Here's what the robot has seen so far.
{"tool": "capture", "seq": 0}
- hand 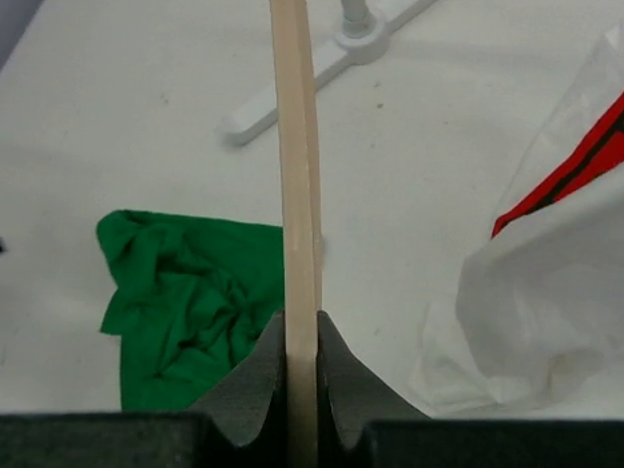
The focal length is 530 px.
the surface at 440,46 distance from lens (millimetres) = 554
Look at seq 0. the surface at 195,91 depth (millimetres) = 626
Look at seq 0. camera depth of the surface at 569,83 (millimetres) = 495
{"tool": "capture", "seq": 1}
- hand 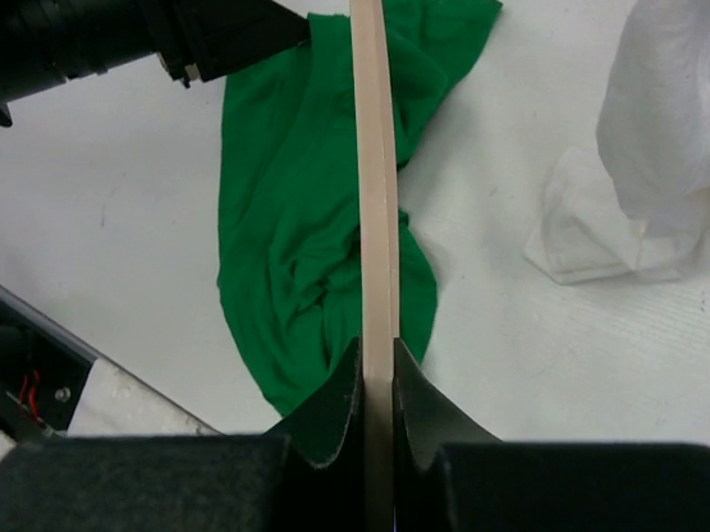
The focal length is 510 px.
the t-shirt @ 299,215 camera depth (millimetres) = 365
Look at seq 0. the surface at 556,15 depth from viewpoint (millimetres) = 528
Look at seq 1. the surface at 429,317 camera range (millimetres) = 372
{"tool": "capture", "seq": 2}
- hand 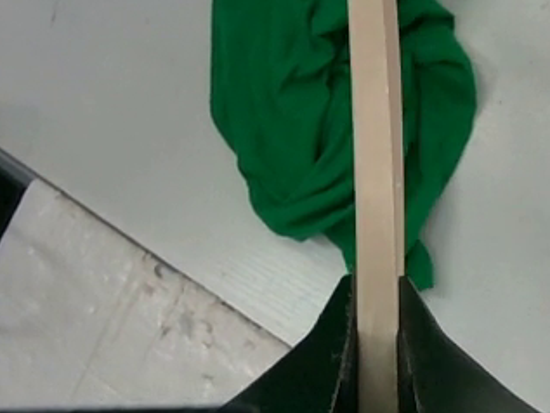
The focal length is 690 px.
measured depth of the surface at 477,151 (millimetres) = 410
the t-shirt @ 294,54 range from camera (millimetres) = 425
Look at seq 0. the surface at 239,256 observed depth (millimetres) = 510
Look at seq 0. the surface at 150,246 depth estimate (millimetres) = 475
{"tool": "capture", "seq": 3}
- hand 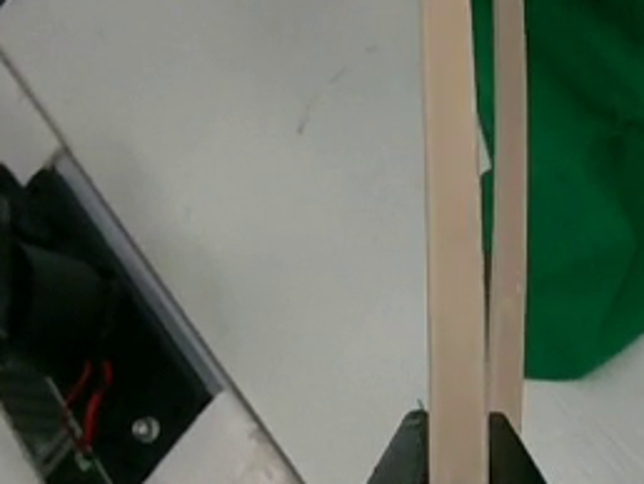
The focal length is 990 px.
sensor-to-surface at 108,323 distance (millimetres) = 546
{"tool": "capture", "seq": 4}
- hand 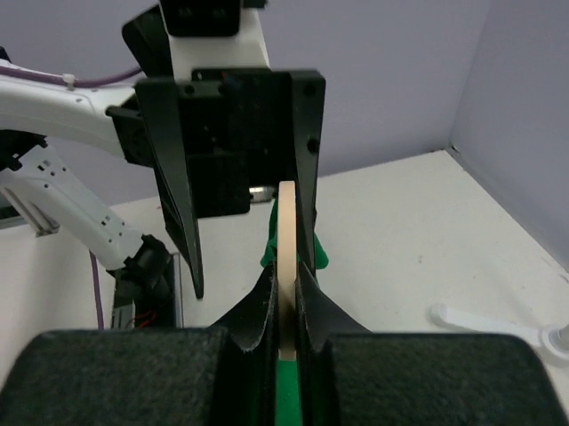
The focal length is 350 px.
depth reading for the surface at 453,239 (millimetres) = 713
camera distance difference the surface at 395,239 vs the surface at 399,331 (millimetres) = 140
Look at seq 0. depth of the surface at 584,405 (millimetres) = 388
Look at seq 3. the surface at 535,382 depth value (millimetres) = 420
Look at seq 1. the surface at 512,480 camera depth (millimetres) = 32
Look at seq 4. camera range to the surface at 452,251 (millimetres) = 691
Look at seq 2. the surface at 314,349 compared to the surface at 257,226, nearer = surface at 314,349
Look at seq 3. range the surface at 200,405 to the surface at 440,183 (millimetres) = 408
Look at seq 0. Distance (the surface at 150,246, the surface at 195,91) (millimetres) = 235
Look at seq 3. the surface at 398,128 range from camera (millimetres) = 493
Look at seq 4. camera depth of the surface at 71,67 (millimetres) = 608
